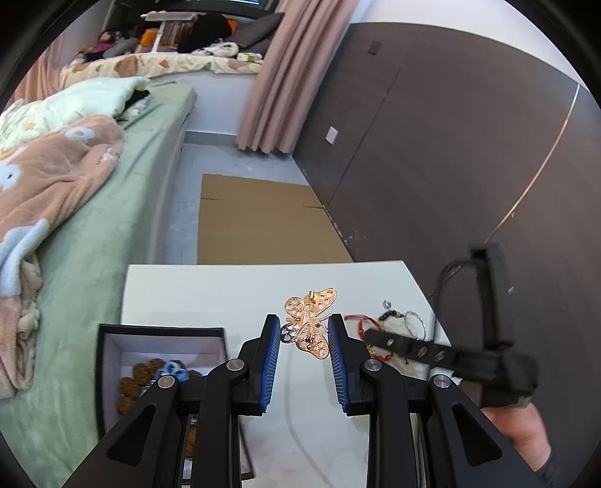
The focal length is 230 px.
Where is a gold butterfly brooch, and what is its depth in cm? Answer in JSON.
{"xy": [309, 324], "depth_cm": 12.6}
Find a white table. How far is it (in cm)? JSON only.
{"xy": [210, 289], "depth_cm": 24.0}
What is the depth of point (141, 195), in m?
0.315
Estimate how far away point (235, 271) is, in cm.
26.7
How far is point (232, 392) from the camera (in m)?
0.066
